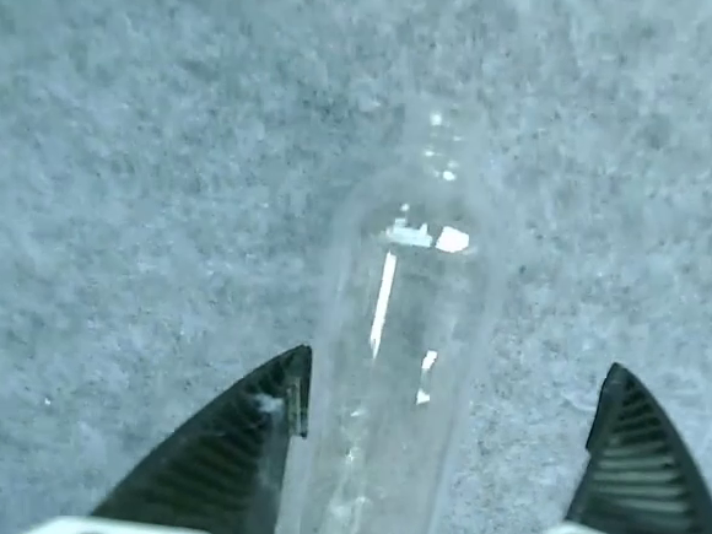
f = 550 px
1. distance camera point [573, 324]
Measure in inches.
6.1 inches
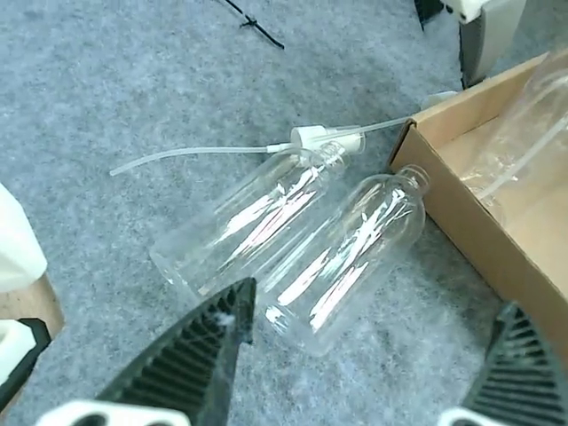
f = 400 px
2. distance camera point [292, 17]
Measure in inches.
12.3 inches
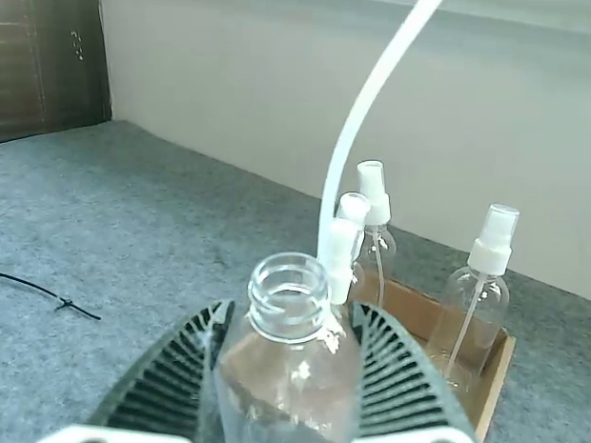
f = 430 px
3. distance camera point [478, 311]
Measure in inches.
11.1 inches
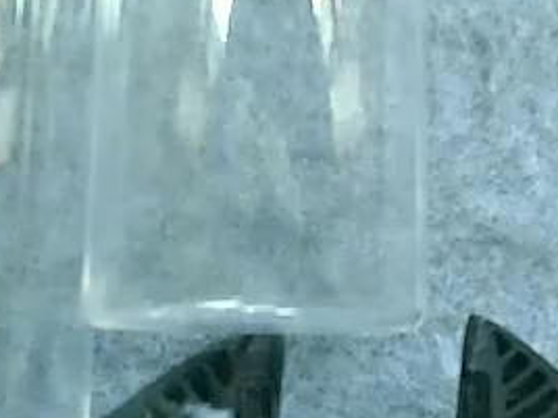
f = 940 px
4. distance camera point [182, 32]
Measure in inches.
5.6 inches
